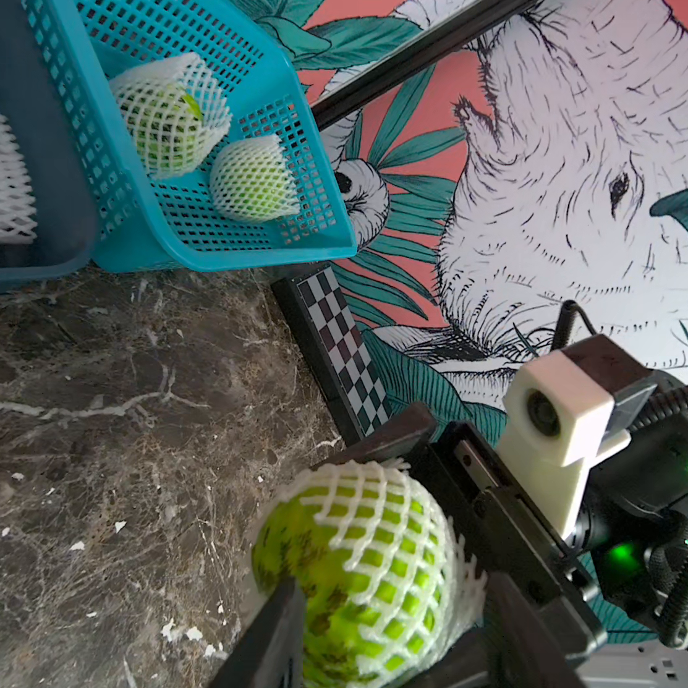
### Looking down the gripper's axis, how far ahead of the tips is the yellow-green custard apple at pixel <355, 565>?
1.3 inches

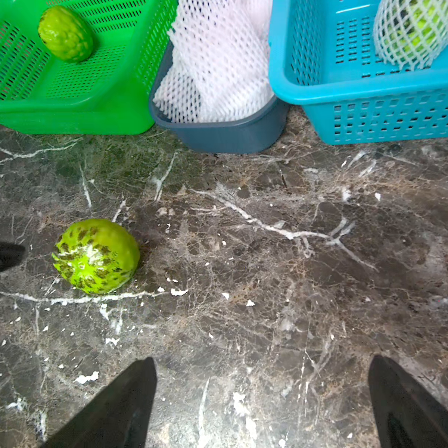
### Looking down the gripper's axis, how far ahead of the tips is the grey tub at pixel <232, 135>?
8.6 inches

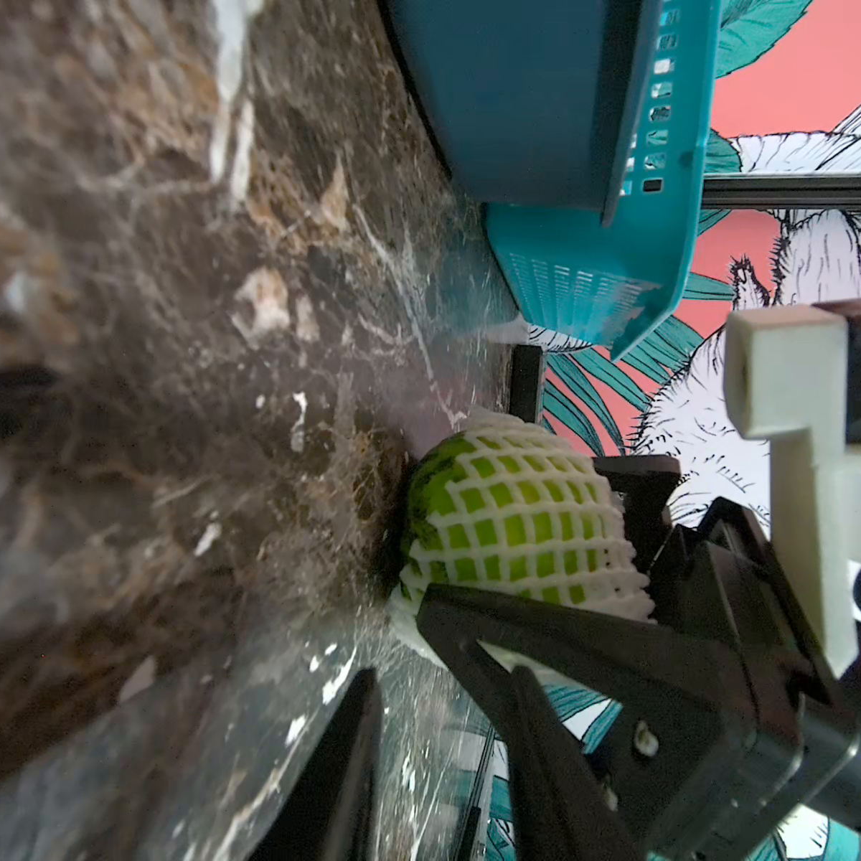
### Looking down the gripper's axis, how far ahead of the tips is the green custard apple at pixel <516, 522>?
2.2 inches

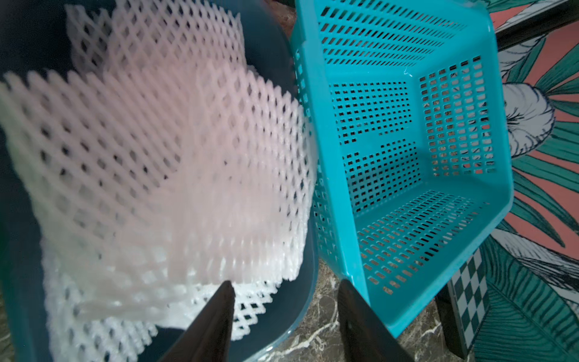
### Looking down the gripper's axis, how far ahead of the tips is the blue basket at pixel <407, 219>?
6.2 inches

